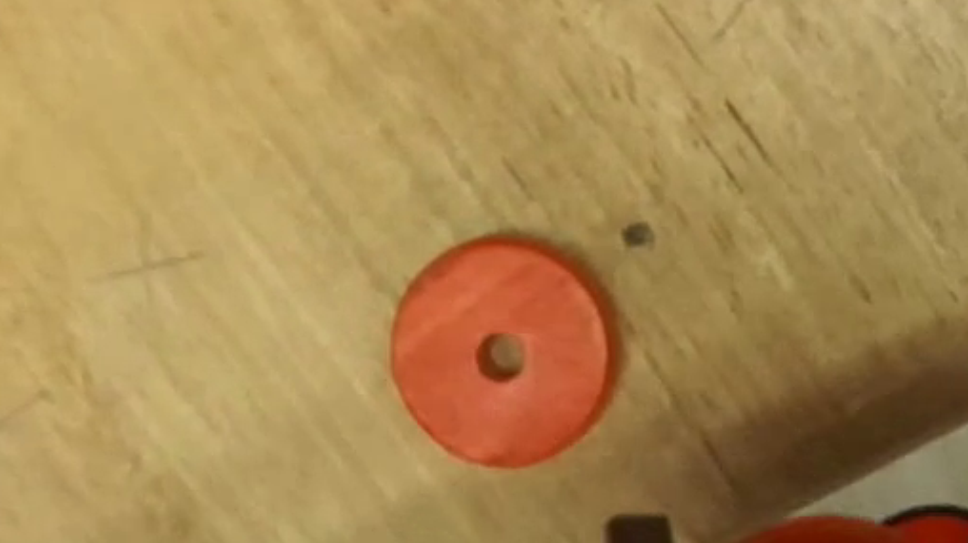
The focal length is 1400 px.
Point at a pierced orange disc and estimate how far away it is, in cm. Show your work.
Position in the image: (505, 359)
Edges: (423, 271), (583, 432)
Size in the image = √((583 - 423)² + (432 - 271)²) = 227 px
Physical size ≈ 3.6 cm
Depth = focal length · physical size / size in the image = 1400 · 3.6 / 227 = 22.2 cm
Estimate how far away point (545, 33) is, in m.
0.22
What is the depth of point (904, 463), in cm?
21.8
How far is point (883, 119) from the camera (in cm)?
22.0
